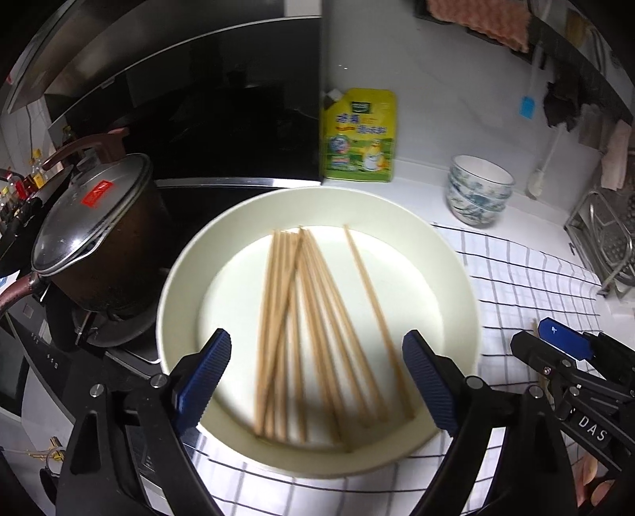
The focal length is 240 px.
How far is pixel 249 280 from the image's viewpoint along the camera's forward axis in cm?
26.7

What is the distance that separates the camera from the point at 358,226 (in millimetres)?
305

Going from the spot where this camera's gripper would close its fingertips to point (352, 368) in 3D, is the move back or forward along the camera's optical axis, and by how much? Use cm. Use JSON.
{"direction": "forward", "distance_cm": 7.6}

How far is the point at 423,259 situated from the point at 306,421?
21.0 cm

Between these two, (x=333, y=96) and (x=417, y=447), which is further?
(x=333, y=96)

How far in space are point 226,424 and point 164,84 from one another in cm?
50.1

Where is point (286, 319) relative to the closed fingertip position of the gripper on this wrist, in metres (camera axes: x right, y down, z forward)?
(-0.030, 0.018, 0.105)

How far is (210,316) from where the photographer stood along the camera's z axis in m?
0.238

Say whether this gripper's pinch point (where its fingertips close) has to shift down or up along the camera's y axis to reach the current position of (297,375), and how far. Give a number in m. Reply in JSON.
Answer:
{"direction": "down", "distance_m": 0.062}

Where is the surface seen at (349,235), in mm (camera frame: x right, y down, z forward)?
(40, -38, 302)

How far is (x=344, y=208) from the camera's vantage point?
295 millimetres

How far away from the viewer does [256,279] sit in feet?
0.876

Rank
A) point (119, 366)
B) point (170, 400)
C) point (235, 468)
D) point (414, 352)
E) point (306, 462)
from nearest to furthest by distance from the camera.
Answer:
point (170, 400) → point (414, 352) → point (306, 462) → point (235, 468) → point (119, 366)

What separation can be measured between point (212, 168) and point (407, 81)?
0.395 meters

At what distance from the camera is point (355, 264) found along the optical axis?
0.280m

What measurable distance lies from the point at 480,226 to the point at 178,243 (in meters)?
0.484

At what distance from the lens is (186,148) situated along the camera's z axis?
384 millimetres

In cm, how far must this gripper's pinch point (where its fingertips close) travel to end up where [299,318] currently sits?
11.1

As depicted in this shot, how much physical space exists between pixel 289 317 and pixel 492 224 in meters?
0.407

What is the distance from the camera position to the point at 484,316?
0.259 m

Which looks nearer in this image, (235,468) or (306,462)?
(306,462)

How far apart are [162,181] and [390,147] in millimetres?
490

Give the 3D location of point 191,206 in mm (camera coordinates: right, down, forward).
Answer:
(-230, -110, 393)

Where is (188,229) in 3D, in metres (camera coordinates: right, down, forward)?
(-0.195, -0.056, 0.329)

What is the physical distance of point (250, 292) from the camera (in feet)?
0.844

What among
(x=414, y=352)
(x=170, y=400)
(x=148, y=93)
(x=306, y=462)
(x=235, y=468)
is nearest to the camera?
(x=170, y=400)

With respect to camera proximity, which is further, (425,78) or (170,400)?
(425,78)
